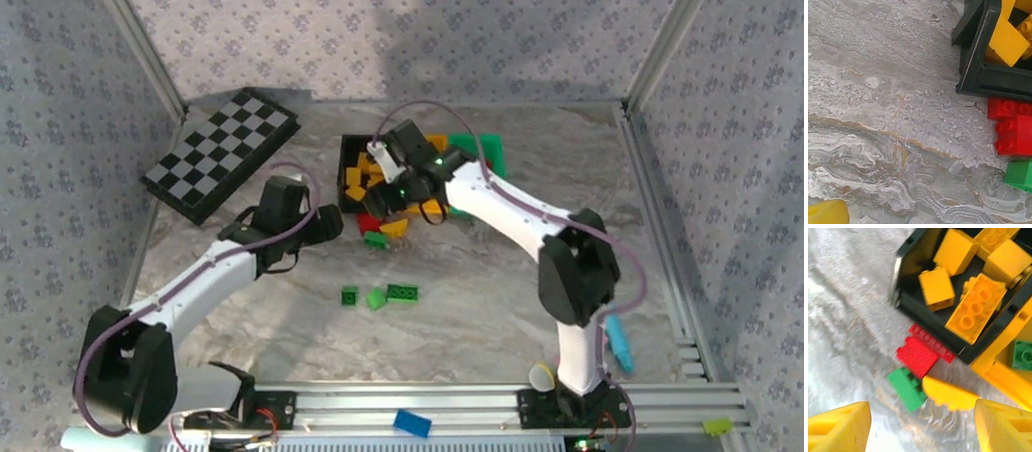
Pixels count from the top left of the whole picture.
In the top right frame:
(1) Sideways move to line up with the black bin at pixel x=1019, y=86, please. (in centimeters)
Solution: right 5.6 cm
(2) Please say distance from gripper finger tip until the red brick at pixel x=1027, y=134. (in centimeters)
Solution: 12.7 cm
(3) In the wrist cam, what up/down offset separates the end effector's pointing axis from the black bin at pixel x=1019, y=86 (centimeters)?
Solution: up 0.9 cm
